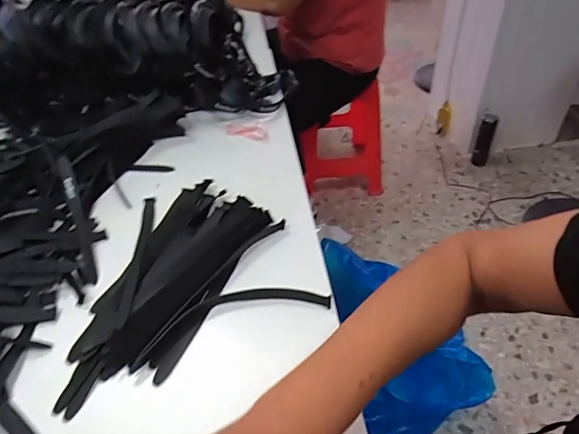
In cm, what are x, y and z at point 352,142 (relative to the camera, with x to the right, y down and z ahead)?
(29.3, -34.9, 199.7)

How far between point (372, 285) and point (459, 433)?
411 mm

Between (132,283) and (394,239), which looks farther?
(394,239)

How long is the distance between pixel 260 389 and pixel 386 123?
1.90 meters

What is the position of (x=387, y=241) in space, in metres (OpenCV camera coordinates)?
(0.341, 0.083, 1.480)

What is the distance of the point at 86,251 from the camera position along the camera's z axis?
0.50 m

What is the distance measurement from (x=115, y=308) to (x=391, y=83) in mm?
2244

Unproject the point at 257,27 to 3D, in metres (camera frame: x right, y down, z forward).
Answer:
(-0.074, -0.442, 1.011)

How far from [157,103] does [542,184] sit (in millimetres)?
1521

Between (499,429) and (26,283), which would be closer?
(26,283)

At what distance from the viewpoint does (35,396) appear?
384 mm

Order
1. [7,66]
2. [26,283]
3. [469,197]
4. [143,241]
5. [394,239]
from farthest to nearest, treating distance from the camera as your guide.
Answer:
[469,197] > [394,239] > [7,66] > [143,241] > [26,283]

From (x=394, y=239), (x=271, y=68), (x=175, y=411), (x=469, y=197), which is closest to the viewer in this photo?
(x=175, y=411)

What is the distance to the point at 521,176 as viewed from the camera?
1676 mm

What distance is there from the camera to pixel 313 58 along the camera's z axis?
1.41 m

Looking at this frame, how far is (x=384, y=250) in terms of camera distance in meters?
1.46

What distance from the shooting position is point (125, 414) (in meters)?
0.37

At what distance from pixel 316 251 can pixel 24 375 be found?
31.9cm

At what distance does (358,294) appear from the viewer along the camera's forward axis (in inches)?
43.63

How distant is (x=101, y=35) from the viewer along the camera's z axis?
673 millimetres

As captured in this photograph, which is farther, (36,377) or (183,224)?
(183,224)

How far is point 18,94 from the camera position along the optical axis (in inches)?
27.38

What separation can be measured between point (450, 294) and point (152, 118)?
0.51 metres
